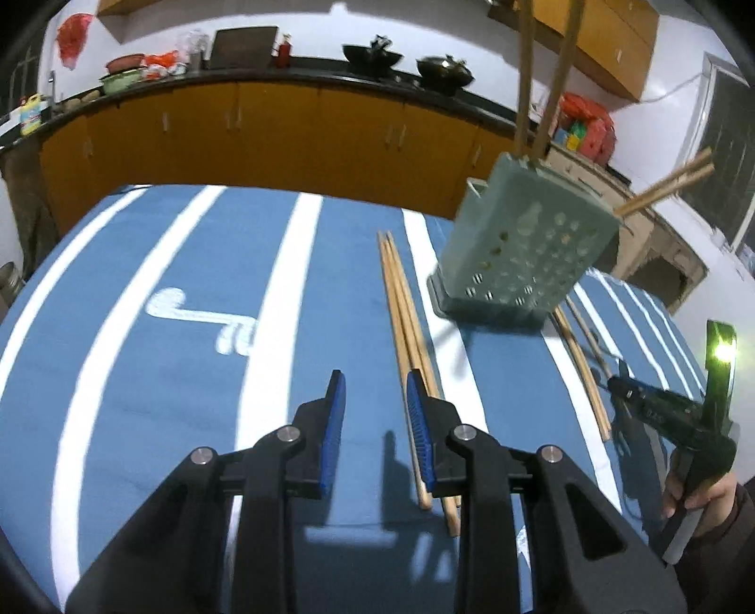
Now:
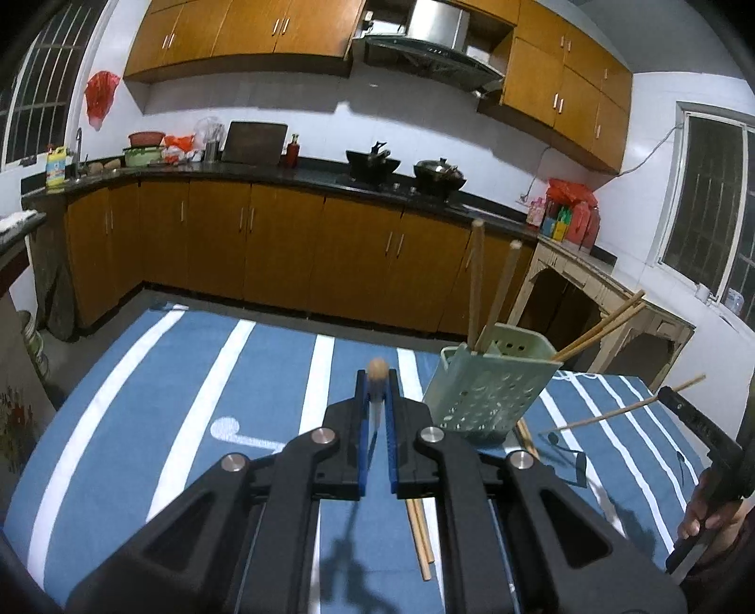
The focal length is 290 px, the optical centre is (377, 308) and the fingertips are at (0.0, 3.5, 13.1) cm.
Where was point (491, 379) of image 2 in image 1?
[541, 218]
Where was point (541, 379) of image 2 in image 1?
[597, 241]
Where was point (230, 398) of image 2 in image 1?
[179, 268]
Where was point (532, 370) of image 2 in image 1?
[591, 220]
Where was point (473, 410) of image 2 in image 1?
[512, 268]
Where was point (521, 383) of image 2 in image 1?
[575, 237]
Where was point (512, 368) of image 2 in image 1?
[569, 208]
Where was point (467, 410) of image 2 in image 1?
[505, 268]
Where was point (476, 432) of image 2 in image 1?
[512, 309]
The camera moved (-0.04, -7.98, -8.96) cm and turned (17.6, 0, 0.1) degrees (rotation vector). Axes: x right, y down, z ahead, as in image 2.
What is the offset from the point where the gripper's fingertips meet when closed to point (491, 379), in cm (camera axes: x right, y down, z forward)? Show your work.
Match in image 1: (541, 218)
Lens distortion: too large to triangulate
Estimated depth ≈ 27.3 cm
Right of the camera ≈ 11.6 cm
Down from the camera ≈ 7.2 cm
From the fingertips = (right, down, depth) − fingertips = (11.6, 7.2, 27.3) − (0.0, 3.5, 13.1) = (11.6, 3.7, 14.2) cm
Between the fingers? no
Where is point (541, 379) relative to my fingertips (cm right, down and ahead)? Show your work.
Match in image 1: (597, 241)
Lens distortion: too large to triangulate
Estimated depth ≈ 28.3 cm
Right of the camera ≈ 18.6 cm
Down from the camera ≈ 8.1 cm
From the fingertips = (right, down, depth) − fingertips = (18.6, 8.1, 28.3) − (0.0, 3.5, 13.1) = (18.6, 4.6, 15.2) cm
Between the fingers? no
